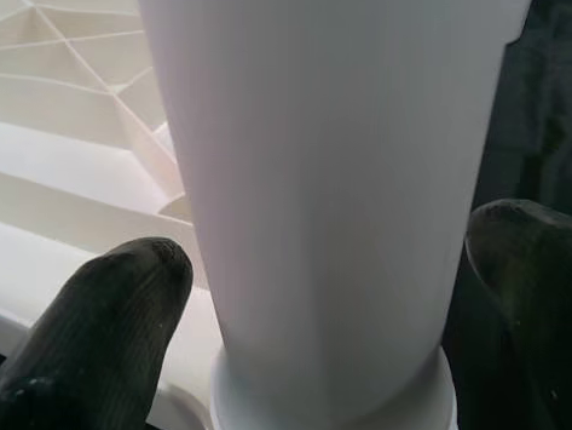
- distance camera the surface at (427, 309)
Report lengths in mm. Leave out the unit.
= 69
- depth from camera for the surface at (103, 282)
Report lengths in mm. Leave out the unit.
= 72
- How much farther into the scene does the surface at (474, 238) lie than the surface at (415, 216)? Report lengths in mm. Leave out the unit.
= 36
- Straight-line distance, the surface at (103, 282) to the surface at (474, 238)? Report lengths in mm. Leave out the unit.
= 67
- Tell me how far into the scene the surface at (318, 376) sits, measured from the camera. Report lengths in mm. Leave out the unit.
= 73
